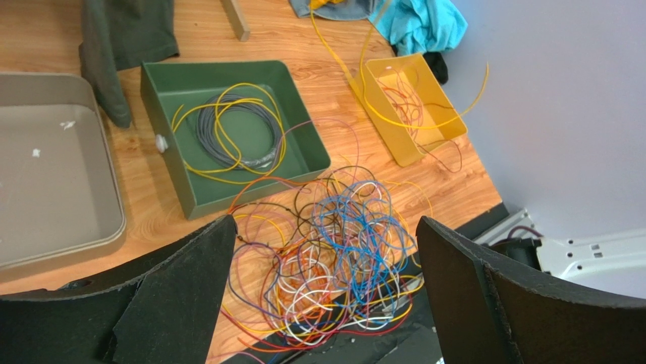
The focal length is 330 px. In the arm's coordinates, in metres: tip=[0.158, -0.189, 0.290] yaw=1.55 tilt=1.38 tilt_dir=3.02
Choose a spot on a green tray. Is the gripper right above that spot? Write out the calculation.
Green tray: pixel (178, 84)
Spot straight below the gripper: (204, 301)
Offset right in the image ≈ -0.087 m
Offset up in the image ≈ 0.268 m
Image right, in the arm's axes = (cos(yaw), sin(yaw)) = (cos(1.55), sin(1.55)) = (0.021, 1.000)
Image up, in the arm's axes = (-sin(yaw), cos(yaw)) = (-1.000, 0.021)
Move = offset right · image right + offset up · image up = -0.087 · (0.021, 1.000) + 0.268 · (-1.000, 0.021) = (-0.270, -0.081) m
New position = tip + move = (0.158, -0.189) + (-0.270, -0.081) = (-0.112, -0.270) m
Distance to move = √((-0.270)² + (-0.081)²) = 0.282 m
Lined up (within 0.02 m)? 0.282 ≥ 0.02, so no
